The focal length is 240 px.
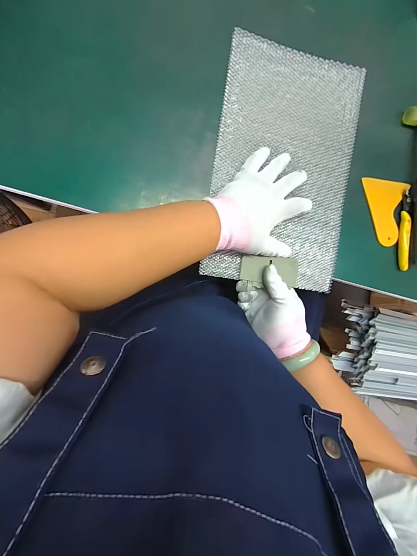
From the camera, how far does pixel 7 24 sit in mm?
293

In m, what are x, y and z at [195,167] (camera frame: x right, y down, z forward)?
(-0.019, -0.154, 0.337)

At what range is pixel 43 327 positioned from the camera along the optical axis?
17.6 centimetres

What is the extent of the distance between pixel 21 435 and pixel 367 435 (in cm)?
33.0

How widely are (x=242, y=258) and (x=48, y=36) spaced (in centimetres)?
37.9

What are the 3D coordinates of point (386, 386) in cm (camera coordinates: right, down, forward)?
(52.7, 32.2, 71.7)

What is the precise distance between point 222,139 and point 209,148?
22 millimetres

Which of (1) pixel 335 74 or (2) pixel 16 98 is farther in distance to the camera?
(1) pixel 335 74

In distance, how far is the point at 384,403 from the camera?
76.9 cm

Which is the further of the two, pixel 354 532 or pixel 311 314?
pixel 311 314

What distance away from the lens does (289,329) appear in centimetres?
31.9

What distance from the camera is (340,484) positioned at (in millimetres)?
154

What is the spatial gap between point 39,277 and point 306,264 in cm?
32.9

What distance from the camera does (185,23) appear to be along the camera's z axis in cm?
36.1

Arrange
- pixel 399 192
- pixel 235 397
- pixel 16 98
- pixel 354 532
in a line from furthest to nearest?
pixel 399 192, pixel 16 98, pixel 235 397, pixel 354 532

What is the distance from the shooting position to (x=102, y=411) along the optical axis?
0.141m

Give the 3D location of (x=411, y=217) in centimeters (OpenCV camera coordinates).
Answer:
(31.2, -9.3, 37.4)

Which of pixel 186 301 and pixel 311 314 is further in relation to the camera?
pixel 311 314

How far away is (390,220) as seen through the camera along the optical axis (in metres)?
0.379

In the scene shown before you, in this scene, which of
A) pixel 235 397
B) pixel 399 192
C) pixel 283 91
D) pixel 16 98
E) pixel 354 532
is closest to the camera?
pixel 354 532

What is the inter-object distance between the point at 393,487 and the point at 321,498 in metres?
0.108

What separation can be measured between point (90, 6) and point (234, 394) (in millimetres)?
504

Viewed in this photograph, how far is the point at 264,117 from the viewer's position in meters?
0.342
